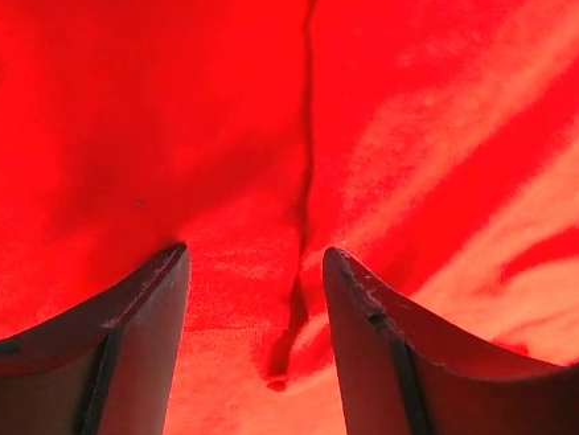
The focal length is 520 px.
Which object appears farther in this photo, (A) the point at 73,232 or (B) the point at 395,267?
(B) the point at 395,267

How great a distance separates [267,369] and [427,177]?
92mm

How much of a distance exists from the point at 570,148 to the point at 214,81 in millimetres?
120

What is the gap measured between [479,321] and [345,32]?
13.4 centimetres

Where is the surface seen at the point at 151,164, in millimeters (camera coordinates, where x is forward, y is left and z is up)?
(135, 37, 14)

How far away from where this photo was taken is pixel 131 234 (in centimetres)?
14.5

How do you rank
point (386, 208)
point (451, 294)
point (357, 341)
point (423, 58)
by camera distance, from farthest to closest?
point (451, 294) → point (386, 208) → point (423, 58) → point (357, 341)

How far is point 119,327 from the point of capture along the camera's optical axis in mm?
84

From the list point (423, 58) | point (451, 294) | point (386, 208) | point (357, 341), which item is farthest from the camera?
point (451, 294)

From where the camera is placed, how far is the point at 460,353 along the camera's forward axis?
0.249 feet

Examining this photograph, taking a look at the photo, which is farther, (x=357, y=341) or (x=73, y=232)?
(x=73, y=232)

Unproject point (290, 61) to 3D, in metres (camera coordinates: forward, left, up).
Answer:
(0.130, 0.000, 0.040)

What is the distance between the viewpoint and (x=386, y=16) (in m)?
0.13

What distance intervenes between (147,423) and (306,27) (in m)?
0.10

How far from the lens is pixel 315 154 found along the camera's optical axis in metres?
0.15

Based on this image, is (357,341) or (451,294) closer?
(357,341)

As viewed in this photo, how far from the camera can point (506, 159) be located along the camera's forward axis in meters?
0.17

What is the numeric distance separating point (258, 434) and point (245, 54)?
162mm

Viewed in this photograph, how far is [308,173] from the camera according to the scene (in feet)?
0.49

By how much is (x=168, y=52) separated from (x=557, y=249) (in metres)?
0.17

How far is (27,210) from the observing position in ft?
0.43

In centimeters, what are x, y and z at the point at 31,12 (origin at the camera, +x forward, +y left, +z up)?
(10.4, 5.5, 4.4)

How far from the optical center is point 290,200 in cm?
15.4
